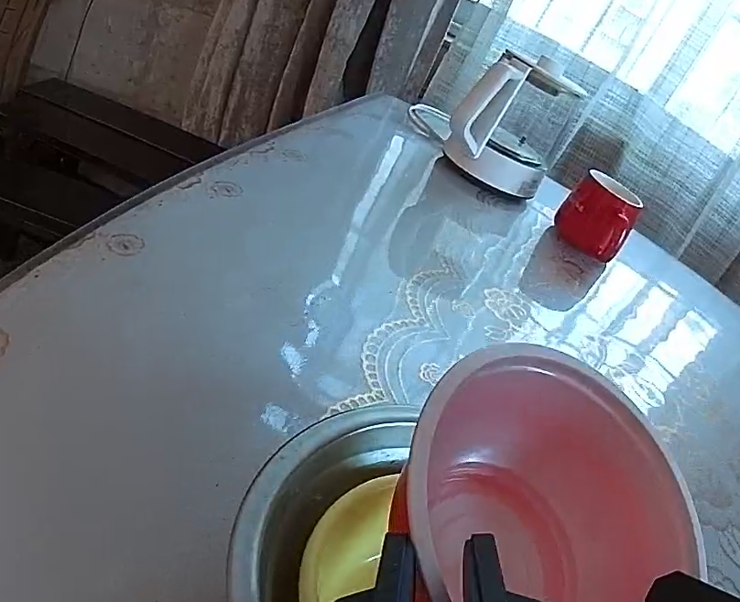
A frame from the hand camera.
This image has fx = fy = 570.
A string stretched from the spot at (x=666, y=299) to the spot at (x=662, y=369) would measure 20.5 cm.
Given the spot at (x=551, y=238) and the spot at (x=21, y=347), the farther one from the lens is the spot at (x=551, y=238).
The photo places the spot at (x=162, y=60) at a depth of 133.6 cm.
Looking at the spot at (x=331, y=58) and the spot at (x=662, y=369), the camera sits closer to the spot at (x=662, y=369).
